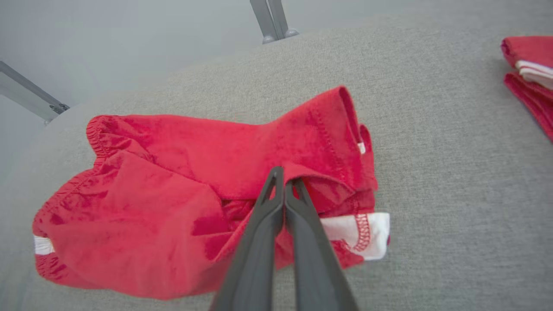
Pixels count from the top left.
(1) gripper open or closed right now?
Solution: Closed, fingertips together
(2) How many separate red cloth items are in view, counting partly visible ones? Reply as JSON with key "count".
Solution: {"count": 2}
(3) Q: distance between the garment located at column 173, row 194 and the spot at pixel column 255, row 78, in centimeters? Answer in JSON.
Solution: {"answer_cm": 17.6}
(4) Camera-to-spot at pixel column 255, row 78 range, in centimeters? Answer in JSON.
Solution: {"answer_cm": 27.7}
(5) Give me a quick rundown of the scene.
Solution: A crumpled red cloth item with white trim lies on a grey textured surface, with the dark gripper fingers reaching in at its near edge. Part of another red and white cloth item shows at the right edge. Behind the surface there's a pale floor and some metal legs or supports.
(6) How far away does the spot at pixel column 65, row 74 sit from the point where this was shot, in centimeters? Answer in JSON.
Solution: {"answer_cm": 77.8}
